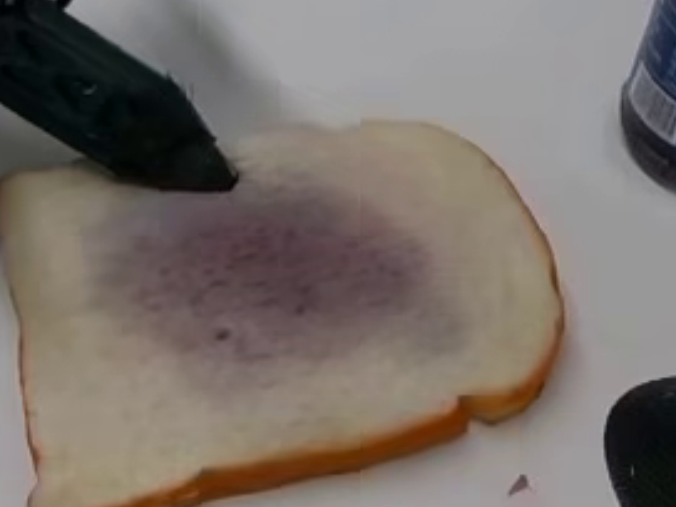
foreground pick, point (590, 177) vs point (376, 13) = Point (590, 177).
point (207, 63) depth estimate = 12.6 inches.
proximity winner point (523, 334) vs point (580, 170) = Point (523, 334).
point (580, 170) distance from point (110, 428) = 6.0 inches.
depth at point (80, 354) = 9.0 inches.
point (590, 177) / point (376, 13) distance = 3.7 inches.
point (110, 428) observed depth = 8.5 inches.
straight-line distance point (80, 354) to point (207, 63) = 4.9 inches.
